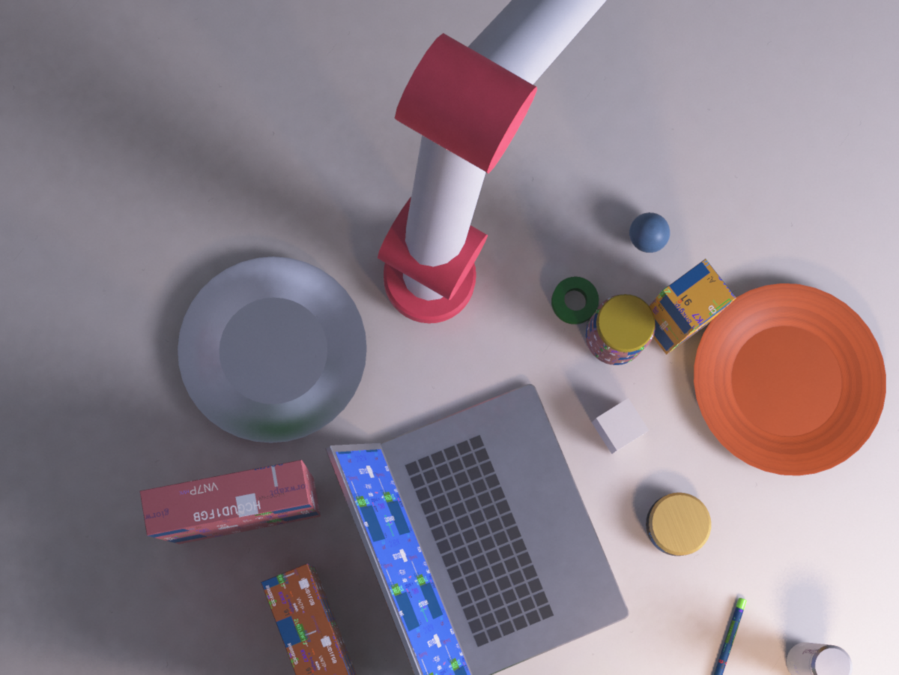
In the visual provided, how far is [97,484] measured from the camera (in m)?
2.083

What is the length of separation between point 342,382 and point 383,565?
317 millimetres

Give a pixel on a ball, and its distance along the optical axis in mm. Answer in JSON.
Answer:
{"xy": [649, 232], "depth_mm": 2112}

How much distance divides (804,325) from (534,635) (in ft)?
1.886

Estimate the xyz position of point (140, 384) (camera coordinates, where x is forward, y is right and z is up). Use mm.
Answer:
(2109, -426, -65)

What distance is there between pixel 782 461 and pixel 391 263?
0.616 metres

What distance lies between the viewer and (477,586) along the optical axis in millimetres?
2066

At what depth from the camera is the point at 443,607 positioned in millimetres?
2048

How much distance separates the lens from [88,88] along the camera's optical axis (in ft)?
7.145

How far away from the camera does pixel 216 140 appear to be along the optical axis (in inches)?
85.48

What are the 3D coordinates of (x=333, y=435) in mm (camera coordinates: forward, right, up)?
(2106, -159, -135)

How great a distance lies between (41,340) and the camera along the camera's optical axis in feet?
6.936

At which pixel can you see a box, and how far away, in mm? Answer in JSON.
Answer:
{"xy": [230, 503], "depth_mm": 1812}

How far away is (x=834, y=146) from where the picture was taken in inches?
86.64

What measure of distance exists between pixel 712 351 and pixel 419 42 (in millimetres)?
609

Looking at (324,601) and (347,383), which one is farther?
(347,383)

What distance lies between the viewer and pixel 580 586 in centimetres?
207.0

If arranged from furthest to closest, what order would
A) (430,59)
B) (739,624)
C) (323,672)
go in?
(739,624), (323,672), (430,59)
